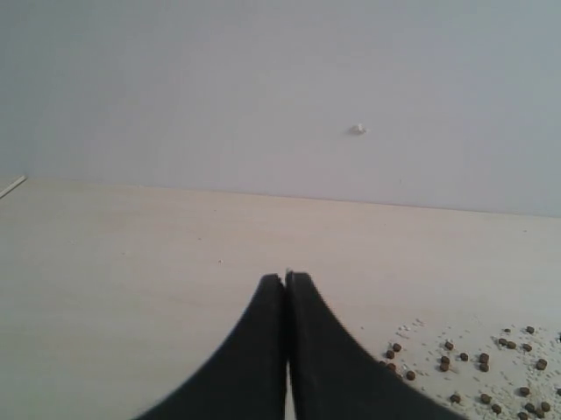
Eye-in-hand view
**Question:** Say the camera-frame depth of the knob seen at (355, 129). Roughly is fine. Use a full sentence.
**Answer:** The camera sees the knob seen at (355, 129) at a depth of 26 inches.

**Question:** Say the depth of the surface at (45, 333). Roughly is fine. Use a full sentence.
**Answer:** The camera sees the surface at (45, 333) at a depth of 15 inches.

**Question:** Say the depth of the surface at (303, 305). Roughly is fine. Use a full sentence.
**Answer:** The camera sees the surface at (303, 305) at a depth of 4 inches.

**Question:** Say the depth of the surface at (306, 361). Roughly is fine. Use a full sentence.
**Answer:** The camera sees the surface at (306, 361) at a depth of 3 inches.

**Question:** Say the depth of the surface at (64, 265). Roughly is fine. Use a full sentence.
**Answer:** The camera sees the surface at (64, 265) at a depth of 19 inches.

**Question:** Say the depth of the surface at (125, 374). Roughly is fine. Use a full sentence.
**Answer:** The camera sees the surface at (125, 374) at a depth of 14 inches.

